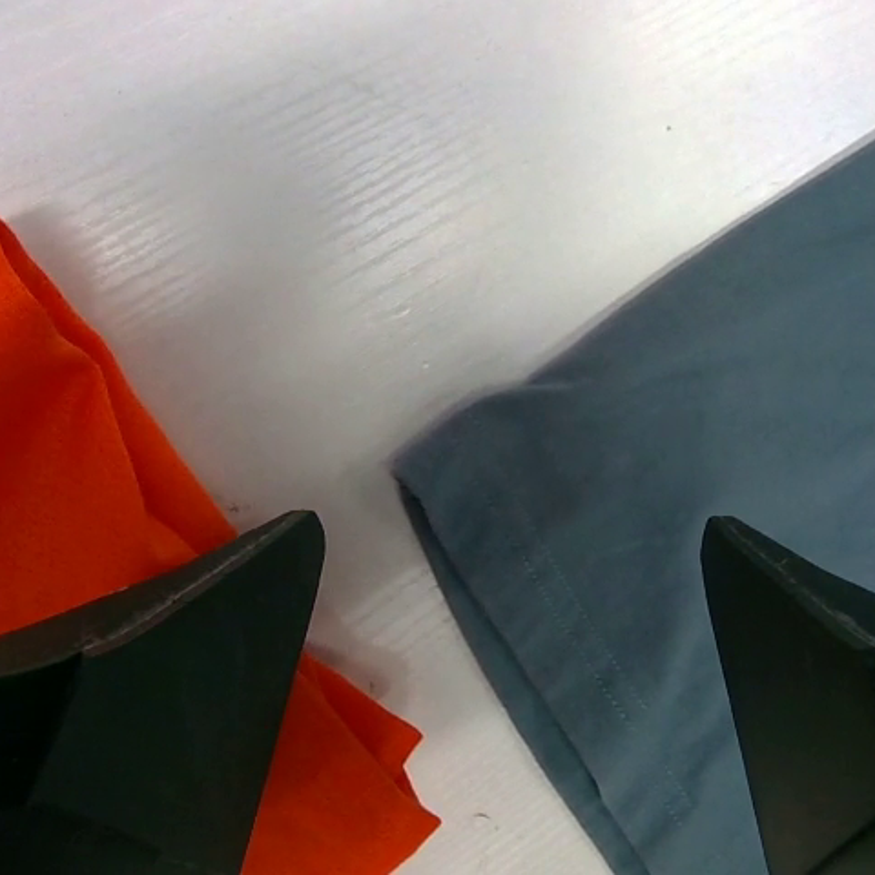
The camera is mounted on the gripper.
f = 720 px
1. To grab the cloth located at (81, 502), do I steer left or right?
I'd say left.
